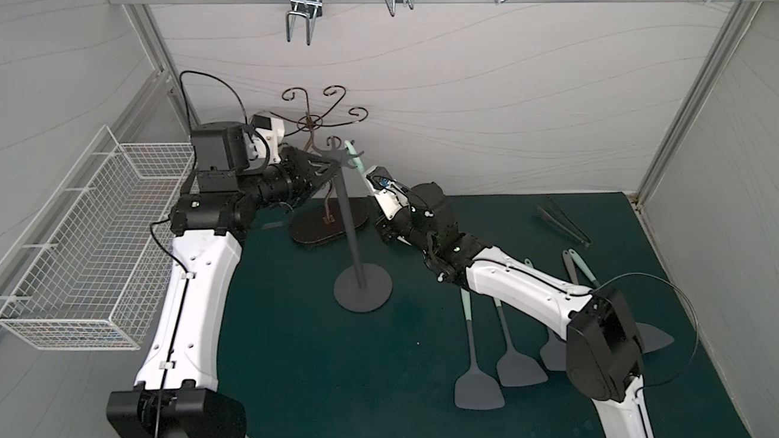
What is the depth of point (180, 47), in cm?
92.4
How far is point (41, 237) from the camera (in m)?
0.626
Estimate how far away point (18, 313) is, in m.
0.578
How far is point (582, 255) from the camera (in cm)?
111.8
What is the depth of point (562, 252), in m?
1.111
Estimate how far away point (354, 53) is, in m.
0.933
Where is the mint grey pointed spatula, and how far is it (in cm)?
(573, 255), 111.2 cm
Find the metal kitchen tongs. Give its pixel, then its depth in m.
(587, 240), 1.143 m
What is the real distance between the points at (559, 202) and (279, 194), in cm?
82.2
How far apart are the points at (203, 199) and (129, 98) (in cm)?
50.3
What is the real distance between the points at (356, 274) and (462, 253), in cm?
39.1
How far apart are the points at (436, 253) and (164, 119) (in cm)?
72.5
